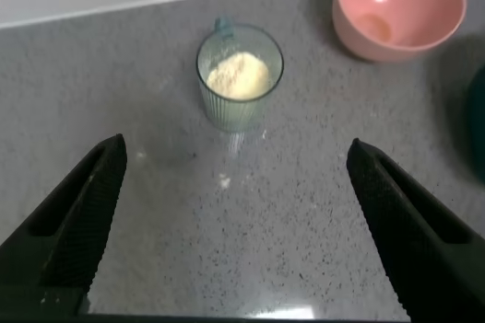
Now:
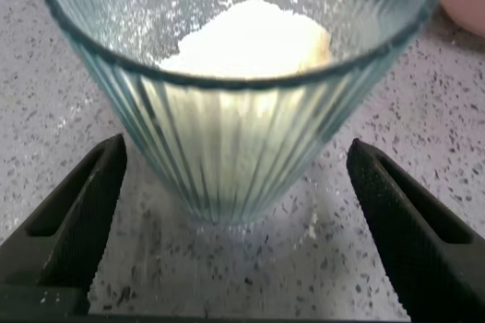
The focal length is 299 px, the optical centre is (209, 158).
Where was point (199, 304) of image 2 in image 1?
[221, 158]
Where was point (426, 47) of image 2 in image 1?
[330, 54]
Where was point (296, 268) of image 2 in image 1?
[256, 147]
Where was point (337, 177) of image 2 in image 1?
[276, 115]
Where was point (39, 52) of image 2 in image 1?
[142, 47]
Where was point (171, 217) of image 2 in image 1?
[210, 128]
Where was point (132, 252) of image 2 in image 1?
[196, 140]
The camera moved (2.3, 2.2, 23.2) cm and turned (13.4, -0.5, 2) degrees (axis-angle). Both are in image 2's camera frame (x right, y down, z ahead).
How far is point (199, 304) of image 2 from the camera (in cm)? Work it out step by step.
Match in image 1: (221, 158)
Lens distortion: small
With the camera's turn undone = (221, 158) rotated by (-13.4, 0.5, -2) degrees = (225, 229)
Disparity in y = 229 - 304 = -75 px
Pixels from centre = 229 - 158 = 71 px
Depth = (focal length * move down - pixels from centre * move ahead) / disparity = (299 * 2.2 - 71 * 23.2) / (-75) = (657.8 - 1647.2) / (-75) = -989.4 / (-75) = 13.2 cm
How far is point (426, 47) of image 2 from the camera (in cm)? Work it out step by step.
Match in image 1: (330, 54)
Lens distortion: small
With the camera's turn undone = (330, 54) rotated by (-13.4, 0.5, -2) degrees = (324, 124)
Disparity in x = 324 - 426 = -102 px
Pixels from centre = 324 - 209 = 115 px
Depth = (focal length * move right - pixels from centre * move ahead) / disparity = (299 * 2.3 - 115 * 23.2) / (-102) = (687.7 - 2668) / (-102) = -1980.3 / (-102) = 19.4 cm
